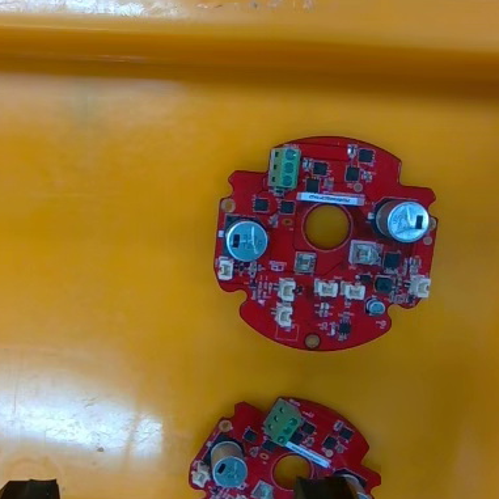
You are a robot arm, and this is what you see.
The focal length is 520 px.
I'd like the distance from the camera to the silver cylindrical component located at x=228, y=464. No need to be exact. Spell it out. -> Twenty-three centimetres.
